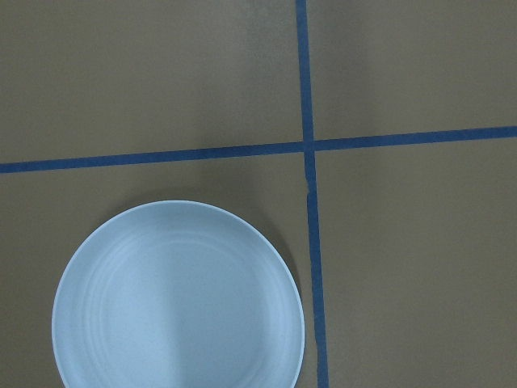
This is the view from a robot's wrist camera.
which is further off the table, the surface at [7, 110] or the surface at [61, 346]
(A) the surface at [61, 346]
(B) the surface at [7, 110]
A
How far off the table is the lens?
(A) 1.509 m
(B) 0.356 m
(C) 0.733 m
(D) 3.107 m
B
